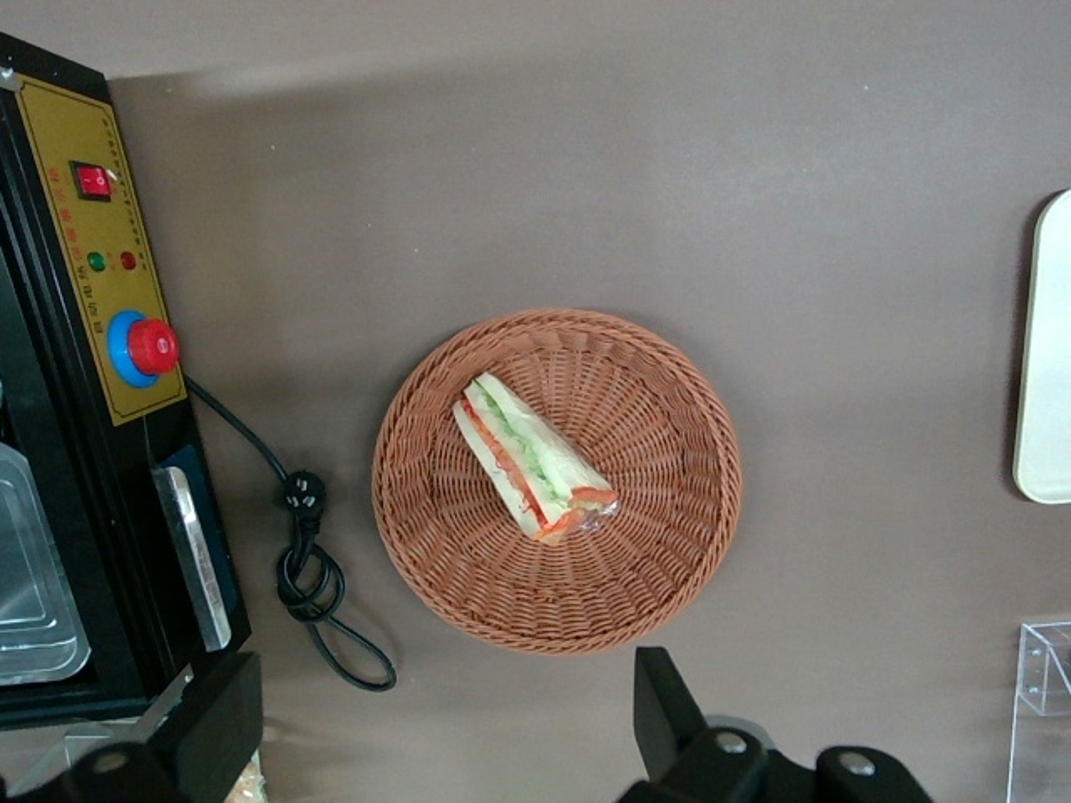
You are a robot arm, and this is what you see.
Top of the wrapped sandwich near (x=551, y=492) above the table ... 10.6 cm
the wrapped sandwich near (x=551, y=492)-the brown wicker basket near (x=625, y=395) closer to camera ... the wrapped sandwich
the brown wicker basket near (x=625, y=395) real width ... 29.5 cm
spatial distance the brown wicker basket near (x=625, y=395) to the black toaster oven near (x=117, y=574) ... 39.0 cm
